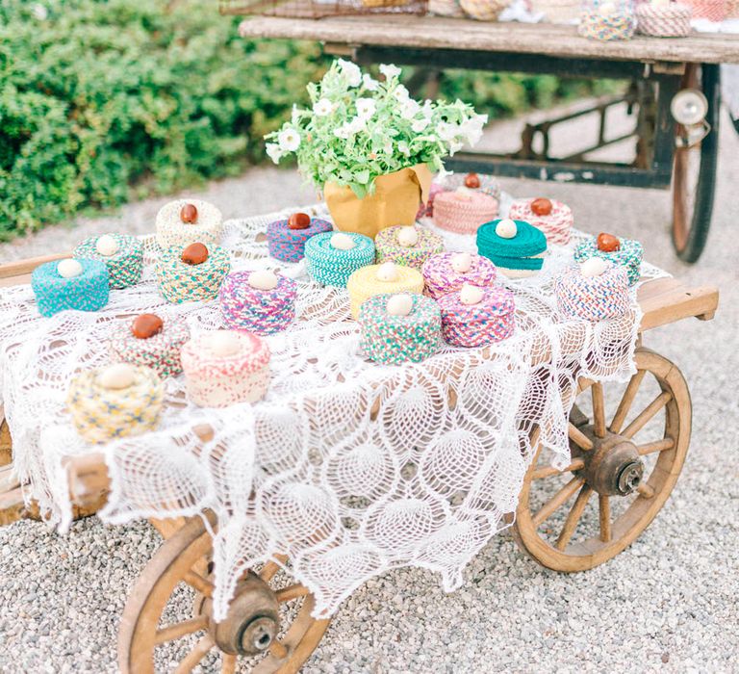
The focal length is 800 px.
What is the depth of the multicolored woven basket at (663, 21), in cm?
258.4
